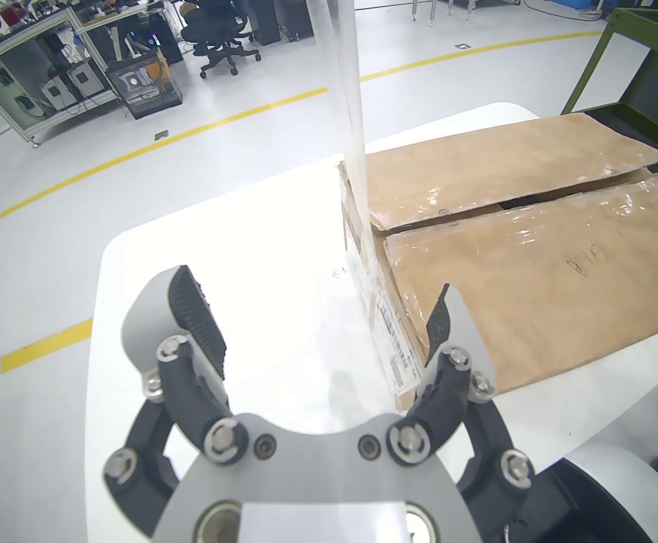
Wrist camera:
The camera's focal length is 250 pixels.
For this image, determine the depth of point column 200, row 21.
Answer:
2266 millimeters
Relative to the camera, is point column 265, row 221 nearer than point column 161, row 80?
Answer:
yes
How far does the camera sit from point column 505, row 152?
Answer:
234 millimeters
